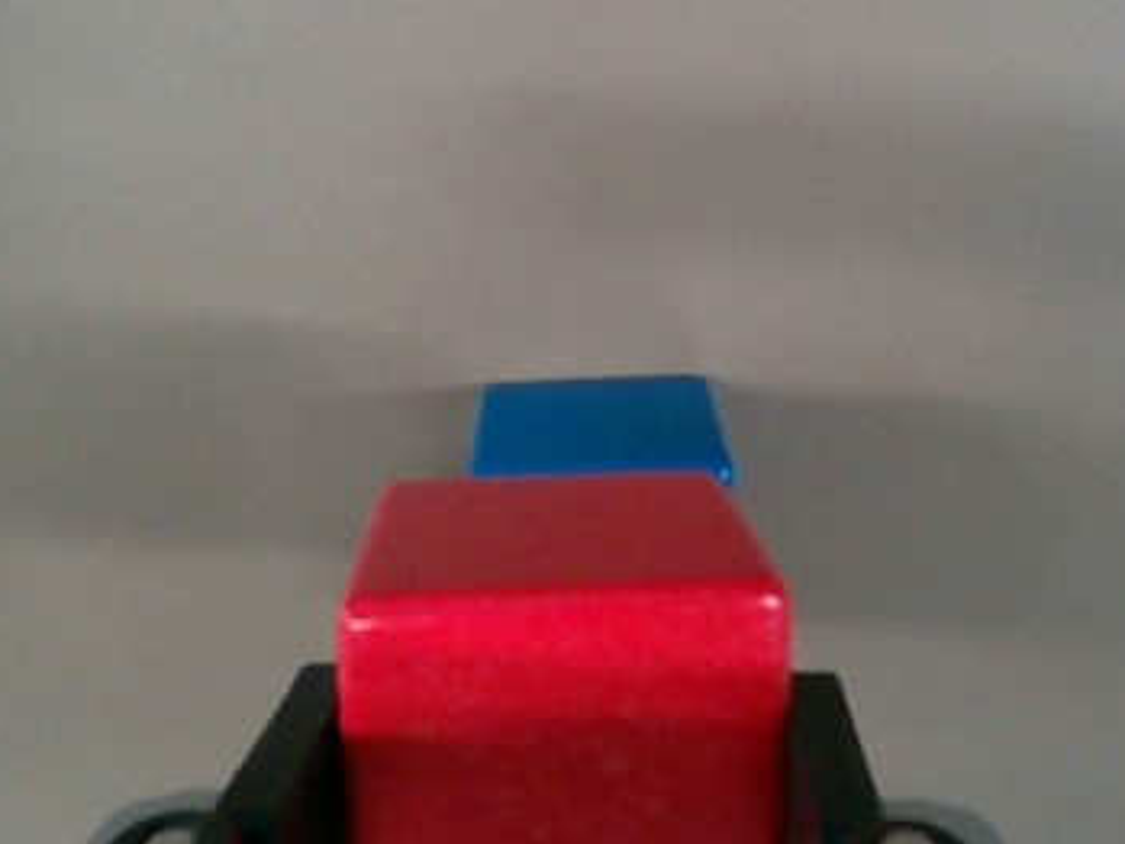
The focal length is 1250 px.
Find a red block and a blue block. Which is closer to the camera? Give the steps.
Red block: at (565, 649), depth ≈ 13.5 cm
Blue block: at (601, 423), depth ≈ 25.1 cm
Depths: 13.5 < 25.1
Closer: red block
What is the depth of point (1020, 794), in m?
0.308
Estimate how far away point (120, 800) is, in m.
0.291
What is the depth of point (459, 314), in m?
0.265
